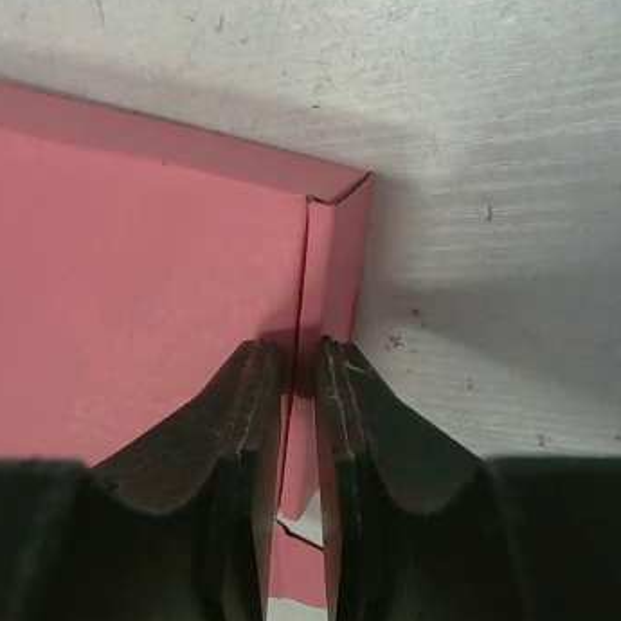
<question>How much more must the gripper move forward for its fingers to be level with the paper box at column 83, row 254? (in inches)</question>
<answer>approx. 0.7 inches</answer>
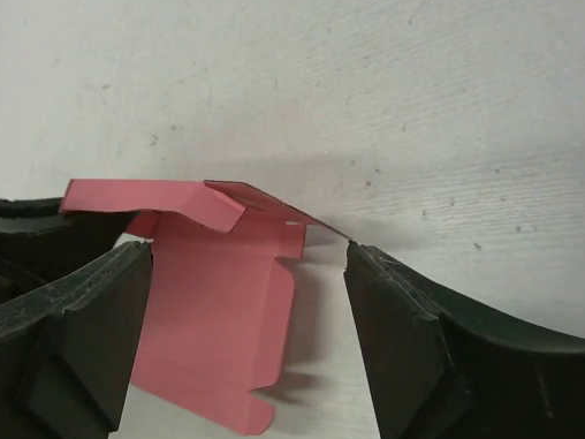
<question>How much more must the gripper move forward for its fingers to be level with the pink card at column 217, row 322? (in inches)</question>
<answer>approx. 1.4 inches</answer>
